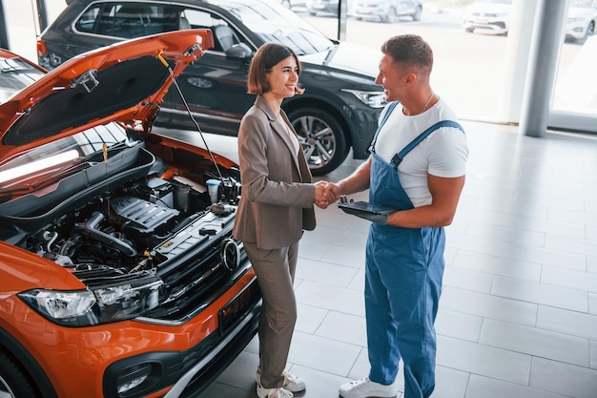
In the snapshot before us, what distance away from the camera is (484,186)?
19.1ft

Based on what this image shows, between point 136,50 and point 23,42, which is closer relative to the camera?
point 136,50

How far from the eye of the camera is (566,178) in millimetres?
6113

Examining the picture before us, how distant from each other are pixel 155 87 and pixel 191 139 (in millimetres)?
3667

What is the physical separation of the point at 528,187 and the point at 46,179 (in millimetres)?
4414

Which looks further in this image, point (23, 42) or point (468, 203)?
point (23, 42)

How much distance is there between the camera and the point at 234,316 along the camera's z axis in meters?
2.65

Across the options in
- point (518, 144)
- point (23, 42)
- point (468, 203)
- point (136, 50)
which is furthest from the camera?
point (23, 42)

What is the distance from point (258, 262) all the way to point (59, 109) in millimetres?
1044

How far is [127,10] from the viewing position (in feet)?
20.8

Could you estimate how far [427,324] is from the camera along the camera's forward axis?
2.56 m

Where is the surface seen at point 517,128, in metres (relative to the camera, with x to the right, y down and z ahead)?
(2.73, -0.88, 7.82)

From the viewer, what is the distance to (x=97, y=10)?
6.42 meters

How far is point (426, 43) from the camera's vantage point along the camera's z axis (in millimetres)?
2340

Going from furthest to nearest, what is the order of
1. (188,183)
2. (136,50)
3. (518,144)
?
(518,144)
(188,183)
(136,50)

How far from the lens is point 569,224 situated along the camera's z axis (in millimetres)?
5059

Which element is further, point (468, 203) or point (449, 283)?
point (468, 203)

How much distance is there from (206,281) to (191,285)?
89 millimetres

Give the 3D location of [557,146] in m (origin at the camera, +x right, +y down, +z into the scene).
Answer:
(2.93, -0.59, 7.11)

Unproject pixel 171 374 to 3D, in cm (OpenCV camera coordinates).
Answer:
(-47, 65, 233)

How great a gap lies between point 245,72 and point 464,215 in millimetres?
2407

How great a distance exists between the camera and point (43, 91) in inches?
89.4

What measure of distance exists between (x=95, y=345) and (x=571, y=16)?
7.17m
